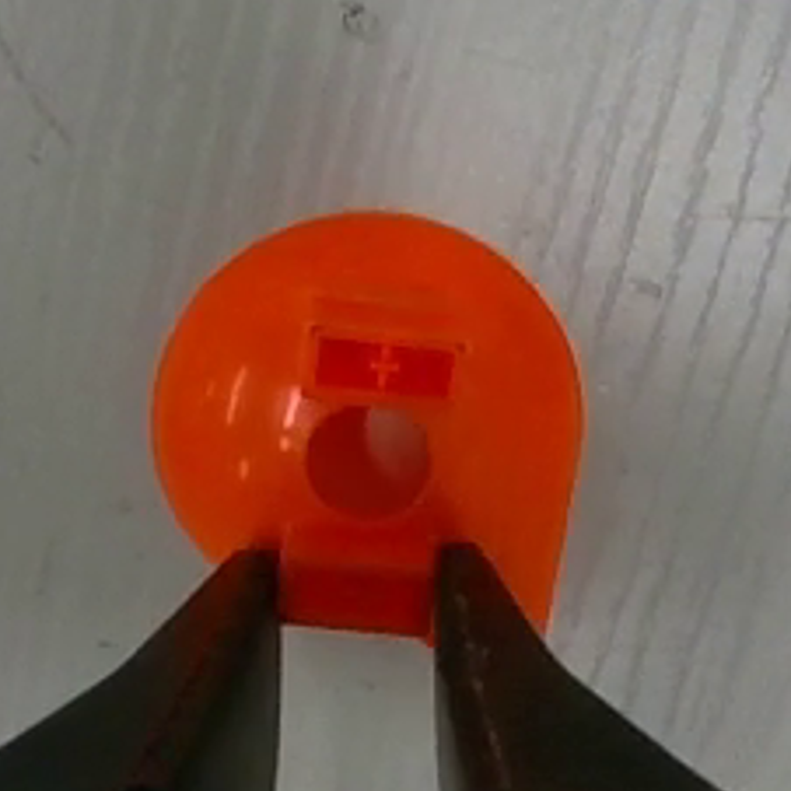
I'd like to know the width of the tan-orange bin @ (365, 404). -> 4.6 centimeters
